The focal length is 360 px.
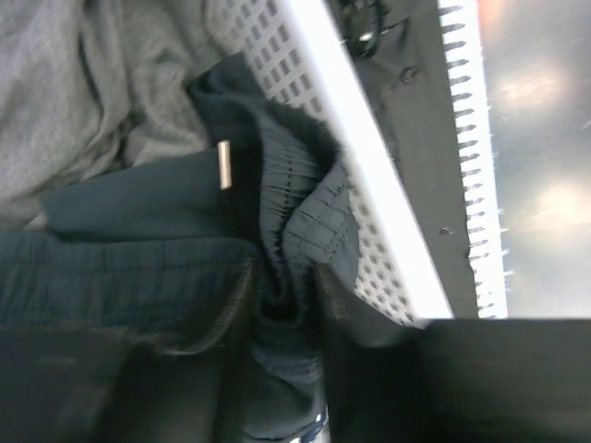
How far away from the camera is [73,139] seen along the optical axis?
0.423 feet

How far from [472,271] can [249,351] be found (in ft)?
0.73

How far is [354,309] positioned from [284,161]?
6.6cm

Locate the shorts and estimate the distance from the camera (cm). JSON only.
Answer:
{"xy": [295, 185], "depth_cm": 13.7}

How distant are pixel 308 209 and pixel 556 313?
11.08 inches

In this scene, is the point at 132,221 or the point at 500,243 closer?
the point at 132,221

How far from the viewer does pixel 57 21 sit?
0.11 metres

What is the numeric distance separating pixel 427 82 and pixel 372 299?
148mm

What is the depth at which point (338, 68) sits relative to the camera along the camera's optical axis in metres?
0.14

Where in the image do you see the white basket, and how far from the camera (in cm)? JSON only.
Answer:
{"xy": [360, 157], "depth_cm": 14.8}

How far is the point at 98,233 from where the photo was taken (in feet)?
0.45

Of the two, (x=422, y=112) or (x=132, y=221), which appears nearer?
(x=132, y=221)

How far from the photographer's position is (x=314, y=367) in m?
0.13

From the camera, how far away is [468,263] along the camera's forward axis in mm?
277

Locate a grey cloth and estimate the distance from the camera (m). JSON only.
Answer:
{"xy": [92, 83], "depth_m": 0.133}

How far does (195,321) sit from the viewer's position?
0.09 m

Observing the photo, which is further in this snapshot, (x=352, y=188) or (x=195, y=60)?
(x=195, y=60)

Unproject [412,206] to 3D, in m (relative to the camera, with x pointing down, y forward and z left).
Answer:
(-0.012, 0.259, -0.083)

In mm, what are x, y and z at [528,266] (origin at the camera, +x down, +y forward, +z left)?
(34, 285, -185)

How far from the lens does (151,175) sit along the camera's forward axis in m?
0.14
